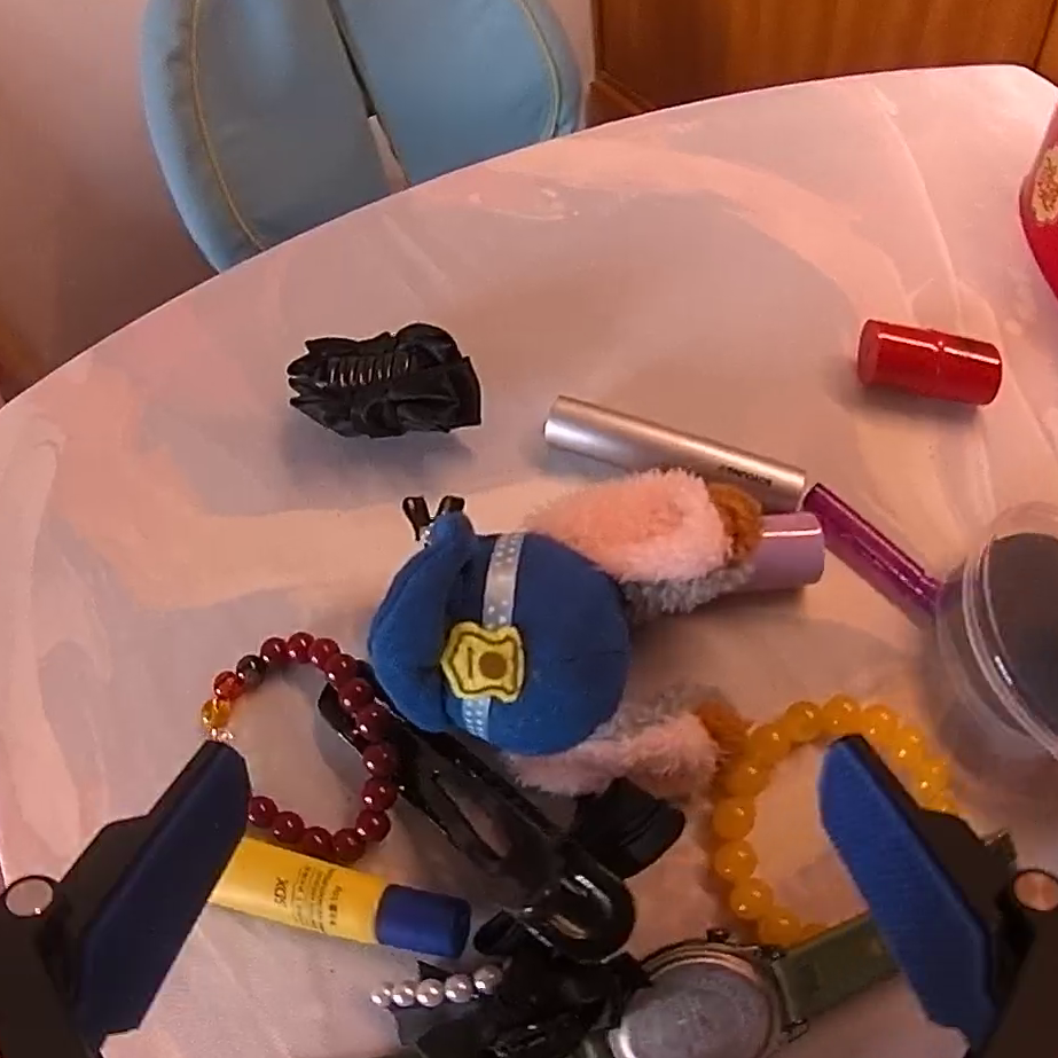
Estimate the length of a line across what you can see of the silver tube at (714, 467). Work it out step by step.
True span ≈ 8.6 cm
Opposite edges: (547, 418), (806, 495)
Span in the image = √((806 − 547)² + (495 − 418)²) = 270 px
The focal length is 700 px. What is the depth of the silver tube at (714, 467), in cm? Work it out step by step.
Distance = focal length × true span ÷ span in the image = 700 × 8.6 ÷ 270 = 22.3 cm
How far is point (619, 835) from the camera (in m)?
0.150
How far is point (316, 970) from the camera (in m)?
0.171
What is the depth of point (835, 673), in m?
0.195
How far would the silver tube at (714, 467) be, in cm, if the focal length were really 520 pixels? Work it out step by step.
Distance = focal length × true span ÷ span in the image = 520 × 8.6 ÷ 270 = 16.6 cm
